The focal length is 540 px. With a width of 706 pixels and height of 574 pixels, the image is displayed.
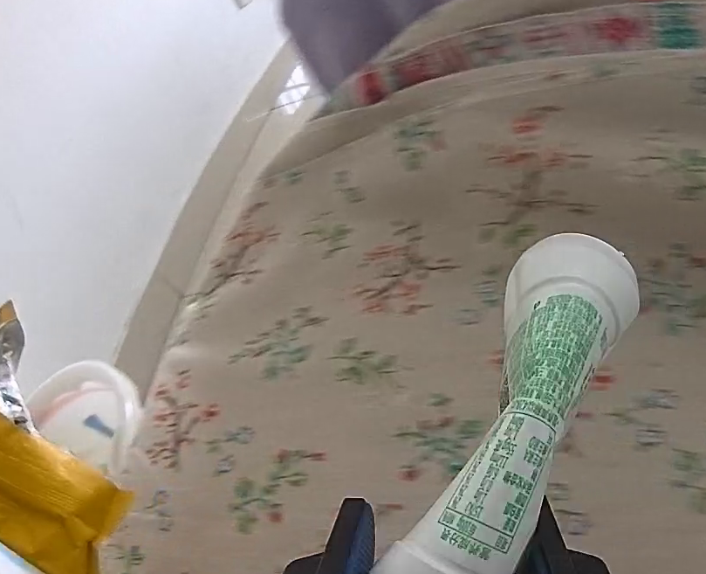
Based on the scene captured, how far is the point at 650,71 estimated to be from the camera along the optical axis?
176 mm

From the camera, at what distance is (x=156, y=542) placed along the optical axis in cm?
24.7

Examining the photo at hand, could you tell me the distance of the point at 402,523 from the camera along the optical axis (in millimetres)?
206

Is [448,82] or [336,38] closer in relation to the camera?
[448,82]

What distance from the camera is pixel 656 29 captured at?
171mm

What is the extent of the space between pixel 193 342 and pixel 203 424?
0.060 meters

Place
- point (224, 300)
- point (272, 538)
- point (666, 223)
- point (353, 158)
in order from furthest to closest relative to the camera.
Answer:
1. point (224, 300)
2. point (353, 158)
3. point (272, 538)
4. point (666, 223)

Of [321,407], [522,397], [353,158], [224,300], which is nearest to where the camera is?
[522,397]

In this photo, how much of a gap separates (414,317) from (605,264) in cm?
14.6

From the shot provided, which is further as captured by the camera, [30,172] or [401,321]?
[30,172]

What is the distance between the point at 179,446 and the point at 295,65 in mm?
1352

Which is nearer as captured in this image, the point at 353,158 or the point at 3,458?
the point at 3,458

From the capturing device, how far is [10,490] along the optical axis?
0.667 ft

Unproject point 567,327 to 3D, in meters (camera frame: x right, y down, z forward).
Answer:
(0.049, 0.009, 0.117)

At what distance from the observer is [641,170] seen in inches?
7.46

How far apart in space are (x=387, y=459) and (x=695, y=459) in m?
0.132

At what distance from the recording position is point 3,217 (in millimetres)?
616

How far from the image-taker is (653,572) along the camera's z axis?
15.3 cm

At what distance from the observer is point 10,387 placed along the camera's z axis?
0.227m

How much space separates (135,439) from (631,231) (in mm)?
289

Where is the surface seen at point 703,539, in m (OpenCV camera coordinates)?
(0.129, 0.091, 0.152)

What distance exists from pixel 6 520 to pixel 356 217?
249mm

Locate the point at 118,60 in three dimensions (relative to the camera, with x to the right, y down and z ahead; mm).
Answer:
(-424, -408, 831)
